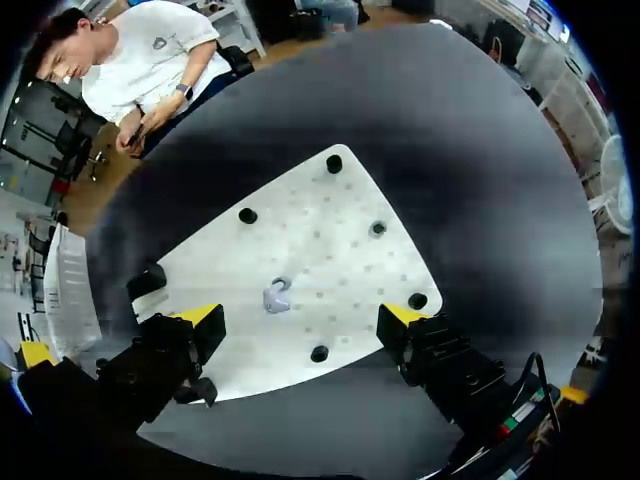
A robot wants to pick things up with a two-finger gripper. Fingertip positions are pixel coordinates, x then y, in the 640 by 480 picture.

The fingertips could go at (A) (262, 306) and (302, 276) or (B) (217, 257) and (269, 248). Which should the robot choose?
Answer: A

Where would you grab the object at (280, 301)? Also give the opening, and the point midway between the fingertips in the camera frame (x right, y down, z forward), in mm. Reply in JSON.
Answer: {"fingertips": [[262, 304], [303, 281]], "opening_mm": 36, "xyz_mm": [-18, 43, 147]}

